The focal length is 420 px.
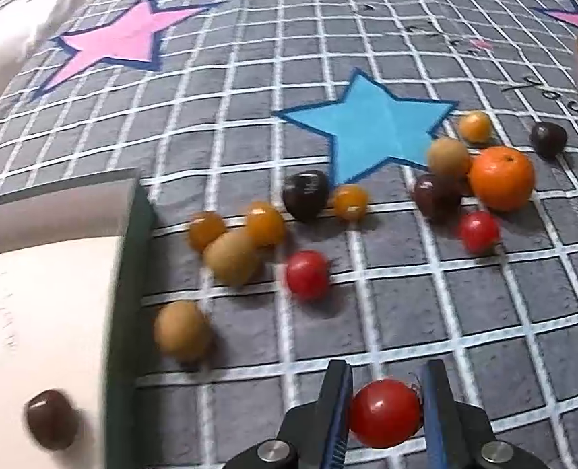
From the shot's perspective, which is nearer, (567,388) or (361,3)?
(567,388)

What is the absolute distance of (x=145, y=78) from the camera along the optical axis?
0.339 metres

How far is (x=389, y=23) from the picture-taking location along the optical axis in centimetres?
37.3

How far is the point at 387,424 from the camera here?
3.95 inches

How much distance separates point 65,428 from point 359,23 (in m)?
0.401

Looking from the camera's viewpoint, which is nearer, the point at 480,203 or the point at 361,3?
the point at 480,203

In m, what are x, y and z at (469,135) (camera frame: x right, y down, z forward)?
(0.117, -0.068, 0.252)

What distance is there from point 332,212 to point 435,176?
0.060 metres

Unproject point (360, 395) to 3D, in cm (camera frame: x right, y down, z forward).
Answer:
(1.9, 4.4, 10.8)

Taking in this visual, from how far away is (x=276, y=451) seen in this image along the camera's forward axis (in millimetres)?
78

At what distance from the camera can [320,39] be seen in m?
0.355

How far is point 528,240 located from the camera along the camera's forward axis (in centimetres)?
20.7

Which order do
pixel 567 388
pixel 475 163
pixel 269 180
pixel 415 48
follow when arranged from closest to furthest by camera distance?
1. pixel 567 388
2. pixel 475 163
3. pixel 269 180
4. pixel 415 48

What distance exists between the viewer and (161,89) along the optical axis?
323mm

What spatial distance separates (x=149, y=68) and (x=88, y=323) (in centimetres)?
24.9

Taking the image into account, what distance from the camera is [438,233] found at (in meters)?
0.215

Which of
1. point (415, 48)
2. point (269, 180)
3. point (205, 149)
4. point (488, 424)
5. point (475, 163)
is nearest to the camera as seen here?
point (488, 424)

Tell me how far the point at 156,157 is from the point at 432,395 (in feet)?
0.776

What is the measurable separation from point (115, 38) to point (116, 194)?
290mm

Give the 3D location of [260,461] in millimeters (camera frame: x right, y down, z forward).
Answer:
(-8, 45, 75)

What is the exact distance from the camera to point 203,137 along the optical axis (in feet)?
0.914

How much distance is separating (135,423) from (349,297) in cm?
11.9

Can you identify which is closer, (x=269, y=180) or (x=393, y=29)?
(x=269, y=180)
